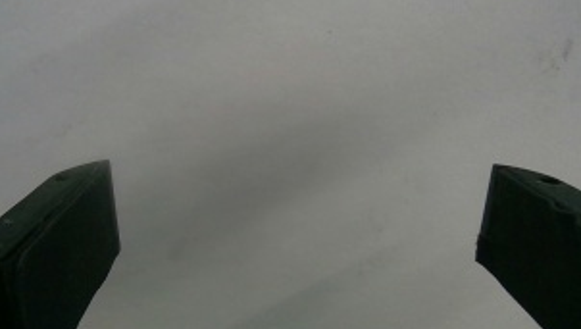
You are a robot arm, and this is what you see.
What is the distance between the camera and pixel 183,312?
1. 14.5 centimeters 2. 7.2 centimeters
1. 14.5 centimeters
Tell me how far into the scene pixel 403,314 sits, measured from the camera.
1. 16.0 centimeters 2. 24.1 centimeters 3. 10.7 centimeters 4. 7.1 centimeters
1. 16.0 centimeters
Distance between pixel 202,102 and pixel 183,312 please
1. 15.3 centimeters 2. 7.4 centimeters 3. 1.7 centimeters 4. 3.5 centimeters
2. 7.4 centimeters
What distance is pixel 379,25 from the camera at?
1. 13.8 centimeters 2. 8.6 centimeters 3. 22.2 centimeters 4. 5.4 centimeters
1. 13.8 centimeters
